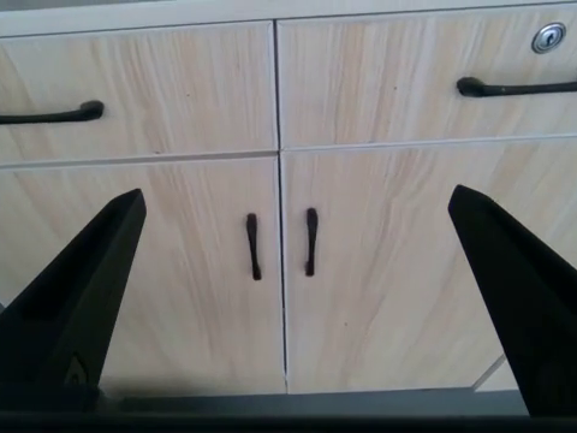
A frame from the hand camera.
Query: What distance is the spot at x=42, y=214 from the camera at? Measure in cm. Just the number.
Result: 45.8
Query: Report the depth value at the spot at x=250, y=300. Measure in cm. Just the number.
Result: 66.9
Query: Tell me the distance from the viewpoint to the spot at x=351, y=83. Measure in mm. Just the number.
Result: 366
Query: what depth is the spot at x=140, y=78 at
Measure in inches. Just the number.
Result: 13.1
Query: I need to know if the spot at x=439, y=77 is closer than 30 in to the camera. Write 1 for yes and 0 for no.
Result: 1
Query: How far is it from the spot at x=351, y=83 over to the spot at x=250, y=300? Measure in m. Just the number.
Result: 0.423
